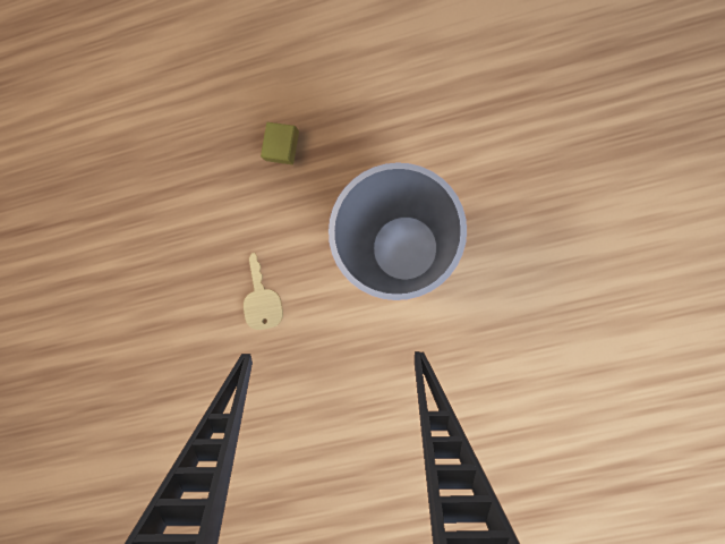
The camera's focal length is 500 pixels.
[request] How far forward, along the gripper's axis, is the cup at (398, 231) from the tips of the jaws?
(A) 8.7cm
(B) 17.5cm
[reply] B
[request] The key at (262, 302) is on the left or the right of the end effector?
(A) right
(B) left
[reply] B
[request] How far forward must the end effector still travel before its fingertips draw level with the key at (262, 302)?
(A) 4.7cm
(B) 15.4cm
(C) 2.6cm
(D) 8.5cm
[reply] B
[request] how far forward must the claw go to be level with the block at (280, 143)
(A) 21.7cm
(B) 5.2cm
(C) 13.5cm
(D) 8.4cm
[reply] A
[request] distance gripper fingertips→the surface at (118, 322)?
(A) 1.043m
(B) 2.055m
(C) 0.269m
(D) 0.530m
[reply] C
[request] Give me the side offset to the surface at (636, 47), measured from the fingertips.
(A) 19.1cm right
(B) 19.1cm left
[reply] A
